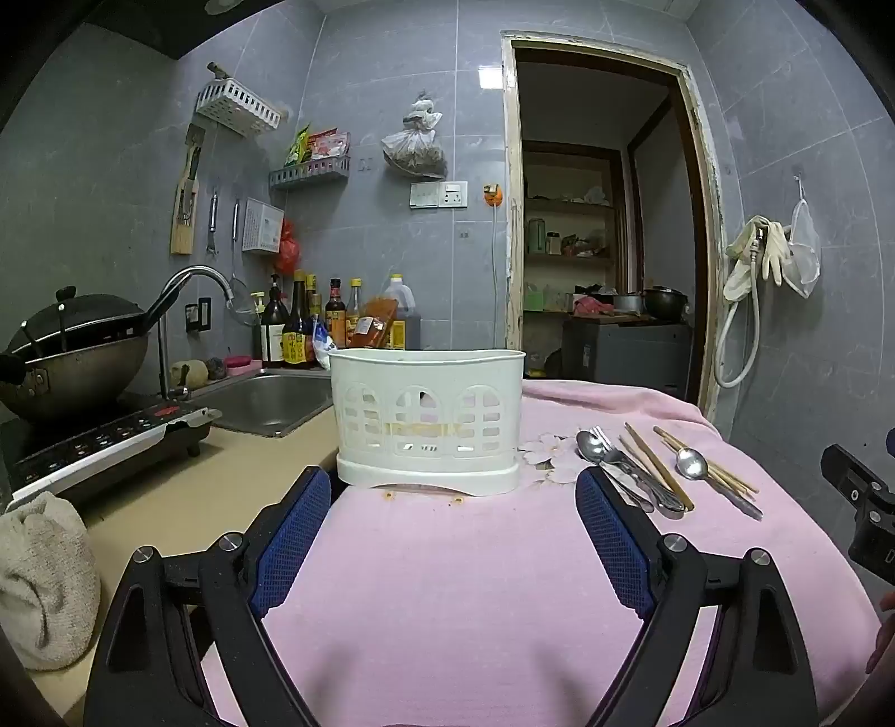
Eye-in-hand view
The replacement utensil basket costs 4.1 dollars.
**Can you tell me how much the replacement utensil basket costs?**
4.1 dollars

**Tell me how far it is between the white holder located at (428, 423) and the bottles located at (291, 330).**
Estimated: 69.2 cm.

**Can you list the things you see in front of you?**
I see a white basket, spoons, a fork, chopsticks, a pink tablecloth, a sink, a wok, bottles and a towel.

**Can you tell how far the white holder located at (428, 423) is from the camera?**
I'd say 29.7 cm.

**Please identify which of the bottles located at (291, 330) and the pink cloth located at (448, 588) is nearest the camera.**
That's the pink cloth.

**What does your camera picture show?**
It shows a grey-tiled kitchen where two black gripper arms with blue pads face a table holding a white plastic basket and some cutlery.

